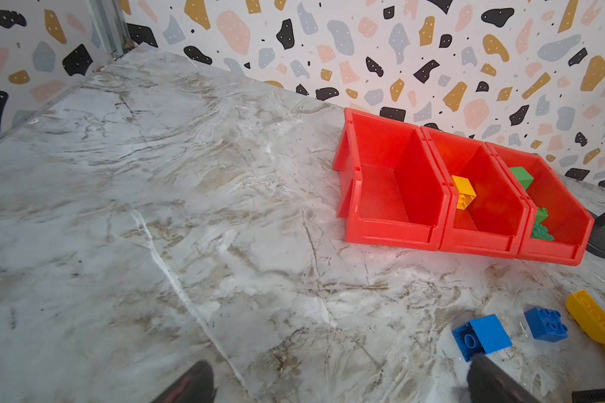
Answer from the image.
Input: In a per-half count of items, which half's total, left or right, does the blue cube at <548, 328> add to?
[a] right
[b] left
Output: a
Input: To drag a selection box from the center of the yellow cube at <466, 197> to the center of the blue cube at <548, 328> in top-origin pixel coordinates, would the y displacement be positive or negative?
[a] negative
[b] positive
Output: b
